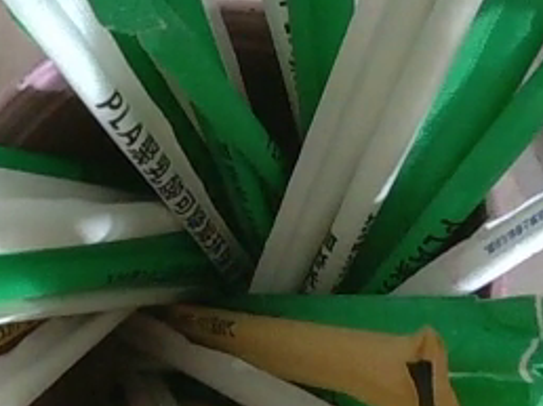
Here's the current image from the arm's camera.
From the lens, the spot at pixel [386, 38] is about 13cm away.
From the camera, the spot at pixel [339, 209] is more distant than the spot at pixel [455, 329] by 5cm.
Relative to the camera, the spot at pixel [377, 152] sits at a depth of 15cm.
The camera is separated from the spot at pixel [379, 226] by 16cm.
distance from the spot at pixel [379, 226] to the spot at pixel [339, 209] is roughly 1cm
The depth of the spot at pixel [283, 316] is 15cm.
